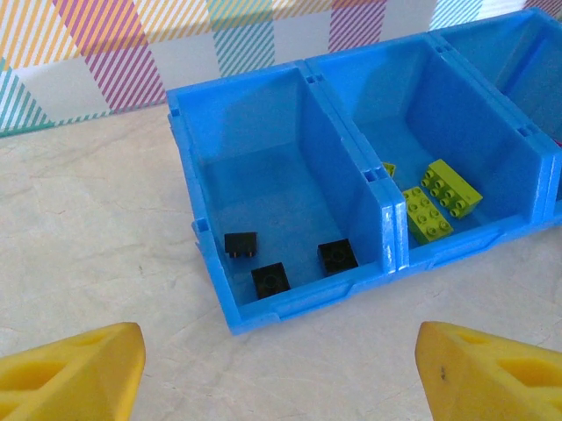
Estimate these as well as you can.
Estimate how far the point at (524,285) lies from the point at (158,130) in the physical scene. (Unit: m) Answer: 0.476m.
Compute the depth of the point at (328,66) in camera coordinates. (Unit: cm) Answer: 37.9cm.
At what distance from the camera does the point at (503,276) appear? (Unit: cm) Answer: 35.2cm.
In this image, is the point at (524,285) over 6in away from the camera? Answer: Yes.
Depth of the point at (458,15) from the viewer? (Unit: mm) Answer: 552mm.
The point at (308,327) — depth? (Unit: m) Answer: 0.331m.
